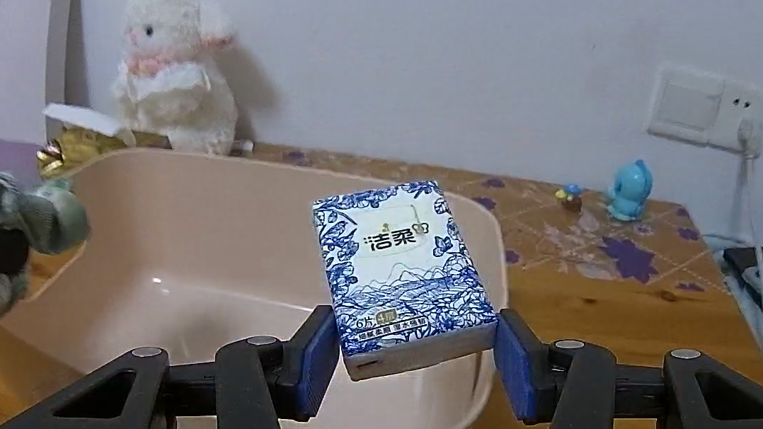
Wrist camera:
**Does the tissue pack measure wider than 2 centimeters across? Write 1 for yes and 0 for no.**
1

**What's the camera's distance to the large beige bin?**
39.6 centimeters

**Which sits further from the lens, the tissue pack or the white plush lamb?**
the white plush lamb

